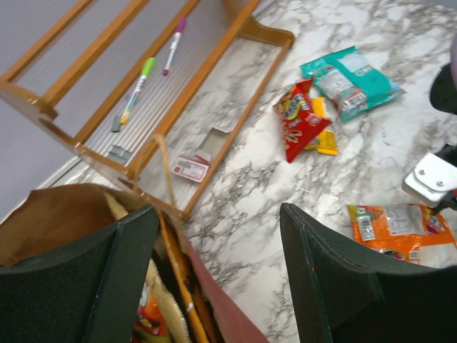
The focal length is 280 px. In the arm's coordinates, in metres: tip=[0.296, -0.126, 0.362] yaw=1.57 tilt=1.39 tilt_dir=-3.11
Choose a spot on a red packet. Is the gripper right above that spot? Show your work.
Red packet: at (302, 125)
Spot straight below the gripper: (265, 291)
Gap right in the image ≈ 0.087 m
Gap up in the image ≈ 0.254 m
Image right, in the arm's axes = (cos(yaw), sin(yaw)) = (cos(1.57), sin(1.57)) = (0.001, 1.000)
Image up, in the arm's axes = (-sin(yaw), cos(yaw)) = (-1.000, 0.001)
Move = gap right × image right + gap up × image up = 0.087 × (0.001, 1.000) + 0.254 × (-1.000, 0.001) = (-0.254, 0.087) m
Target = tip + move = (0.296, -0.126) + (-0.254, 0.087) = (0.042, -0.039) m
Distance to move = √((-0.254)² + 0.087²) = 0.268 m
Lined up (within 0.02 m)? 0.268 ≥ 0.02, so no
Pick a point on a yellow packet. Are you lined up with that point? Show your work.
Yellow packet: at (324, 143)
Spot straight below the gripper: (265, 291)
Gap right in the image ≈ 0.129 m
Gap up in the image ≈ 0.251 m
Image right, in the arm's axes = (cos(yaw), sin(yaw)) = (cos(1.57), sin(1.57)) = (0.001, 1.000)
Image up, in the arm's axes = (-sin(yaw), cos(yaw)) = (-1.000, 0.001)
Move = gap right × image right + gap up × image up = 0.129 × (0.001, 1.000) + 0.251 × (-1.000, 0.001) = (-0.251, 0.129) m
Target = tip + move = (0.296, -0.126) + (-0.251, 0.129) = (0.045, 0.003) m
Distance to move = √((-0.251)² + 0.129²) = 0.282 m
Lined up (within 0.02 m)? 0.282 ≥ 0.02, so no
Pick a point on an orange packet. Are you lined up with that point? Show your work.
Orange packet: at (394, 230)
Spot straight below the gripper: (265, 291)
Gap right in the image ≈ 0.199 m
Gap up in the image ≈ 0.072 m
Image right, in the arm's axes = (cos(yaw), sin(yaw)) = (cos(1.57), sin(1.57)) = (0.001, 1.000)
Image up, in the arm's axes = (-sin(yaw), cos(yaw)) = (-1.000, 0.001)
Move = gap right × image right + gap up × image up = 0.199 × (0.001, 1.000) + 0.072 × (-1.000, 0.001) = (-0.072, 0.199) m
Target = tip + move = (0.296, -0.126) + (-0.072, 0.199) = (0.224, 0.073) m
Distance to move = √((-0.072)² + 0.199²) = 0.212 m
Lined up (within 0.02 m)? 0.212 ≥ 0.02, so no
